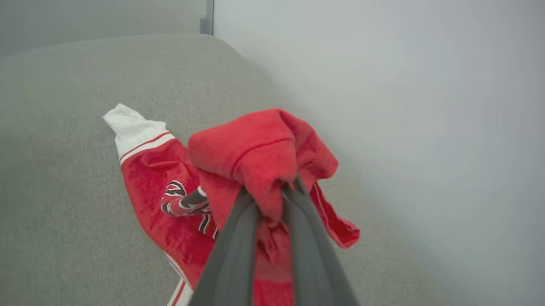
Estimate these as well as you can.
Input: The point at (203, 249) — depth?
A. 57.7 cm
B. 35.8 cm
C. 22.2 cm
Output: C
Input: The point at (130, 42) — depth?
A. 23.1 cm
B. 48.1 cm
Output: B
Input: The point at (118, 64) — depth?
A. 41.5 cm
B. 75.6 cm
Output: A
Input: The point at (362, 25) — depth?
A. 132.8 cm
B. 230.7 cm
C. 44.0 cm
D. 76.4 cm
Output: C
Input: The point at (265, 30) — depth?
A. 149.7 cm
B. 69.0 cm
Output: B
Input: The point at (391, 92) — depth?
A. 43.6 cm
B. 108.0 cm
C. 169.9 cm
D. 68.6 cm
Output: A
